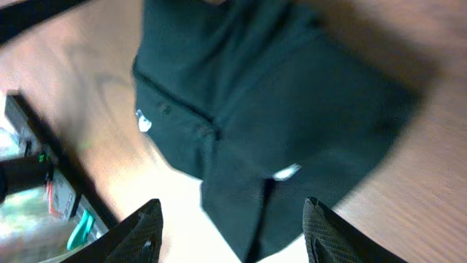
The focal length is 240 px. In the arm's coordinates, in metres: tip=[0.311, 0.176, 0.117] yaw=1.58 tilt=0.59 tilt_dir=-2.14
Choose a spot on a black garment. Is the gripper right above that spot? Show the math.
Black garment: pixel (260, 101)
Spot straight below the gripper: (304, 154)
Error right in the image ≈ -0.017 m
Error up in the image ≈ 0.046 m
Image right, in the arm's axes = (cos(yaw), sin(yaw)) = (cos(1.58), sin(1.58)) = (-0.009, 1.000)
Image up, in the arm's axes = (-sin(yaw), cos(yaw)) = (-1.000, -0.009)
Move = error right × image right + error up × image up = -0.017 × (-0.009, 1.000) + 0.046 × (-1.000, -0.009) = (-0.046, -0.017) m
New position = tip + move = (0.311, 0.176) + (-0.046, -0.017) = (0.265, 0.159) m
Distance to move = √((-0.046)² + (-0.017)²) = 0.049 m
Lined up (within 0.02 m)? 0.049 ≥ 0.02, so no
